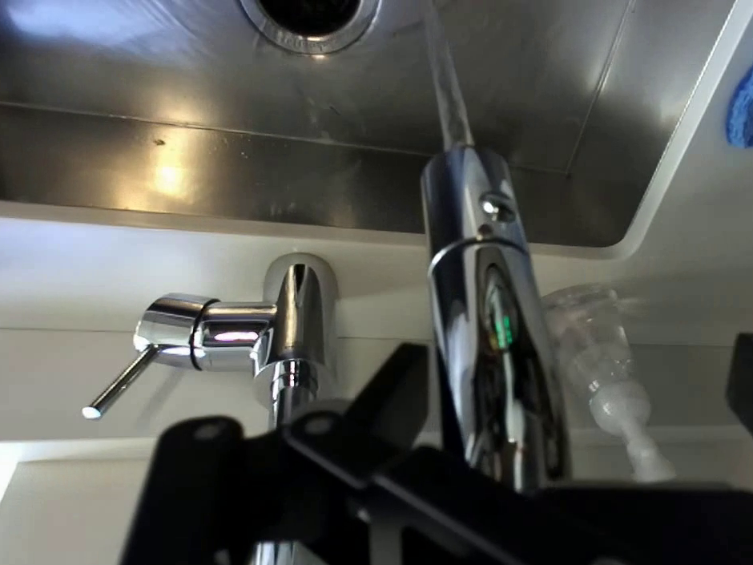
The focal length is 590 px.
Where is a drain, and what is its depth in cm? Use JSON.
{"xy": [313, 26], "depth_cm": 50.6}
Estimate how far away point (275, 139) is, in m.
0.55
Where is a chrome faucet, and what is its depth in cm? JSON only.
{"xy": [270, 337], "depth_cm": 38.4}
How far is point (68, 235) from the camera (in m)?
0.40
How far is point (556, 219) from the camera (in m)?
0.56
